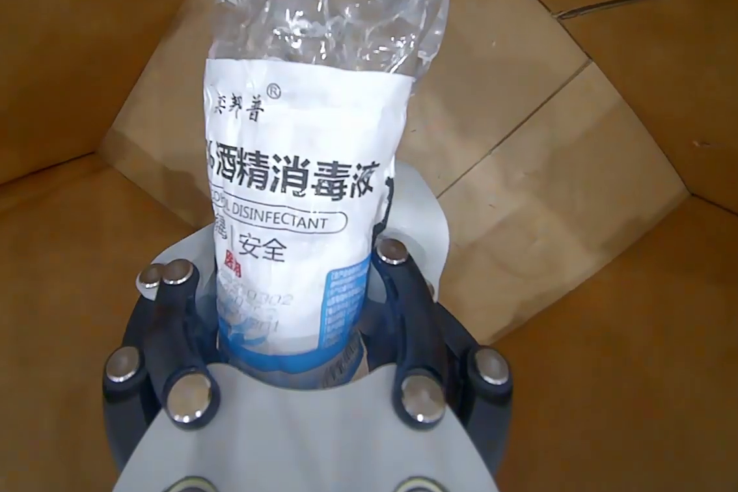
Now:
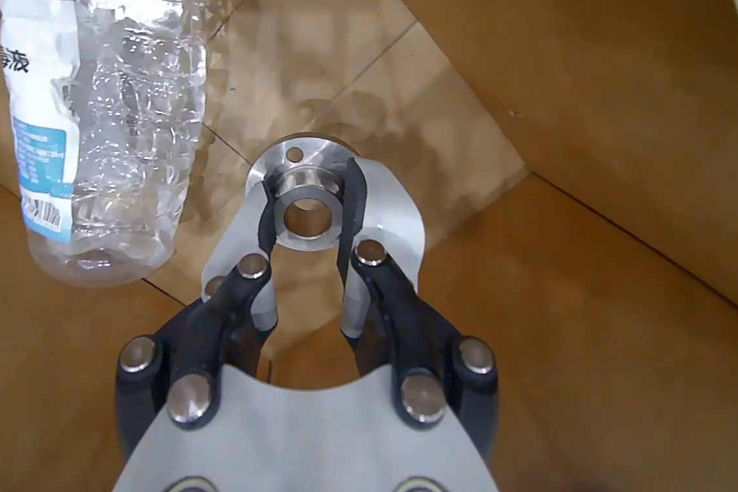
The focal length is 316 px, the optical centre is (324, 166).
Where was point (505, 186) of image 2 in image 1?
[666, 211]
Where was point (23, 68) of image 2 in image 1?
moved
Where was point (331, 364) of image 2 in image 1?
hidden
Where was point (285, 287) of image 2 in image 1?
hidden
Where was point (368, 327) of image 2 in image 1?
on the gripper
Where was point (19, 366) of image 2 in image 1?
hidden
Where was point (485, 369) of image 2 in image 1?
on the gripper
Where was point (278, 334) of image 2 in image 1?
hidden
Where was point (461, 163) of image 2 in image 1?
[625, 190]
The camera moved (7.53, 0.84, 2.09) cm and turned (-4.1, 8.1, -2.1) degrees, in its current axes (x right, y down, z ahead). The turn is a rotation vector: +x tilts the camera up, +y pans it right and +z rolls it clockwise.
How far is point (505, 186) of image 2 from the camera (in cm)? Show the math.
In image 1: (666, 211)
Lens distortion: too large to triangulate
Depth by eye ≈ 19.6 cm
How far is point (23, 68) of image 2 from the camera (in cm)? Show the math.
In image 1: it moved, so can't triangulate
Depth by eye ≈ 10.4 cm
